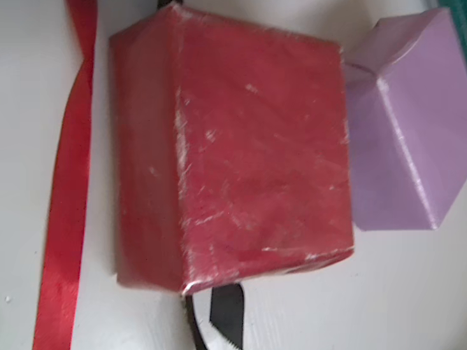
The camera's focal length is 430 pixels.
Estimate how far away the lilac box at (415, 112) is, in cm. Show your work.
Physical size ≈ 16.7 cm
Edges: (410, 15), (422, 228)
Size in the image = √((422 − 410)² + (228 − 15)²) = 213 px
Distance from the camera = focal length × physical size ÷ size in the image = 430 × 16.7 ÷ 213 = 33.7 cm
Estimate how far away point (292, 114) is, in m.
0.25
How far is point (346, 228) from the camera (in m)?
0.27
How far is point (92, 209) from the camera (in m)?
0.25
